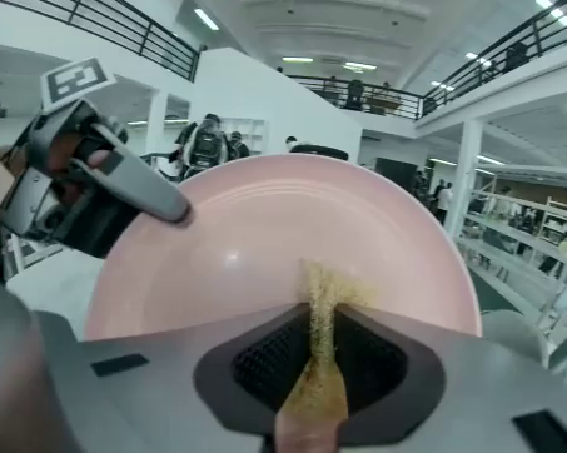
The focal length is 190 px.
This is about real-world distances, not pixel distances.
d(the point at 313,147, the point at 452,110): 143.5 inches
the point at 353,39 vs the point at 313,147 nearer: the point at 313,147
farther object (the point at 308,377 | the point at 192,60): the point at 192,60
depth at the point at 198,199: 6.0 inches
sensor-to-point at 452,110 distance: 85.4 inches
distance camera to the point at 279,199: 5.7 inches
